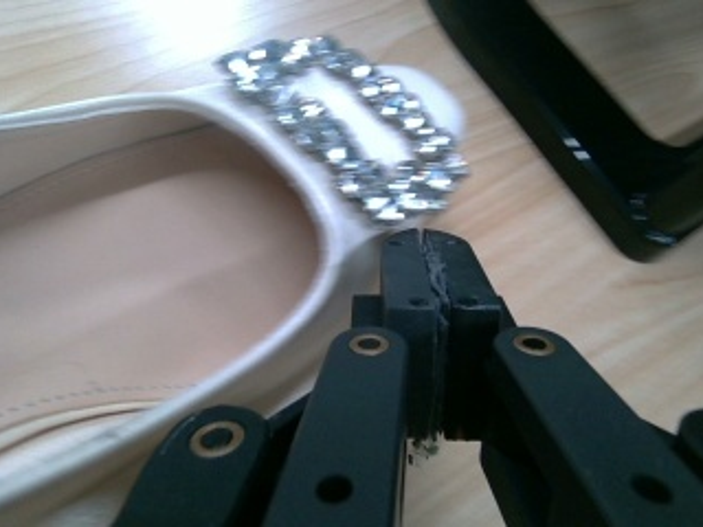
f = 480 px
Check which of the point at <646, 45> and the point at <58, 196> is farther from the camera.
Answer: The point at <646, 45> is the farther one.
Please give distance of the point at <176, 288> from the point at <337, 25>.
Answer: About 0.119 m.
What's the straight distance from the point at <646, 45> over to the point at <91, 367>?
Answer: I'd say 0.264 m.
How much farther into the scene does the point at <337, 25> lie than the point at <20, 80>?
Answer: by 0.038 m
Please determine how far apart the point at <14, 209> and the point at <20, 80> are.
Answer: It comes to 0.044 m.
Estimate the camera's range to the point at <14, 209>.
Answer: About 0.128 m.
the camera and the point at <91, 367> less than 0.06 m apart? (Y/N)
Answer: N
